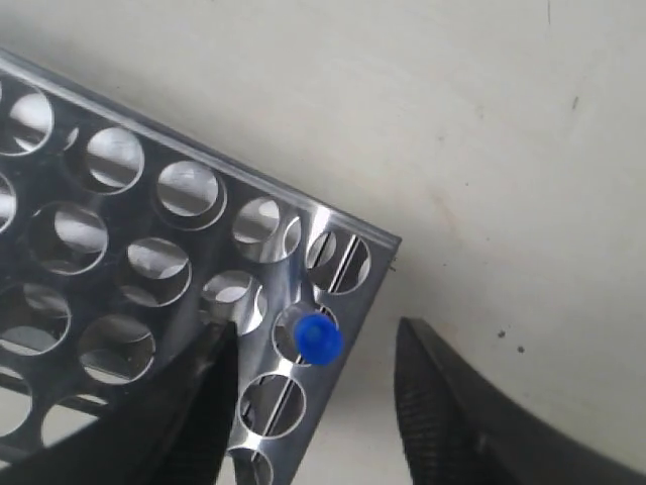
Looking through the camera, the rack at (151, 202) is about 0.15 m away.
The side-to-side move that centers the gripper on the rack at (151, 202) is 0.05 m left.
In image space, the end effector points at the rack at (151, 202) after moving up.
